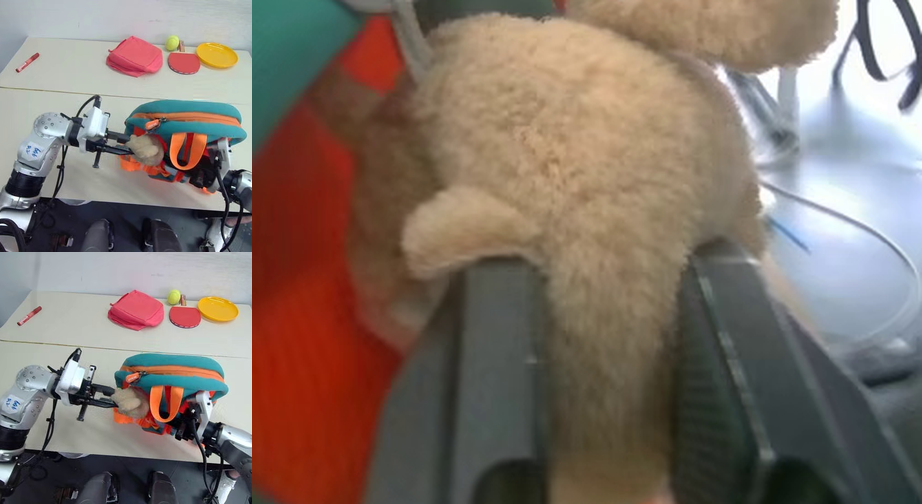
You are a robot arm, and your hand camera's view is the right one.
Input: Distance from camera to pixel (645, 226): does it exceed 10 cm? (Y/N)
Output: N
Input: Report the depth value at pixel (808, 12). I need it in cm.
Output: 8.8
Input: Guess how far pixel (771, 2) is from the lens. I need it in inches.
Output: 3.4
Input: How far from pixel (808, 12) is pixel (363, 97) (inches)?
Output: 2.2
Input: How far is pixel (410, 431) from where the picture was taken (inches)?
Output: 2.6
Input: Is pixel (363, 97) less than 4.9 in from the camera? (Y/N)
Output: Y
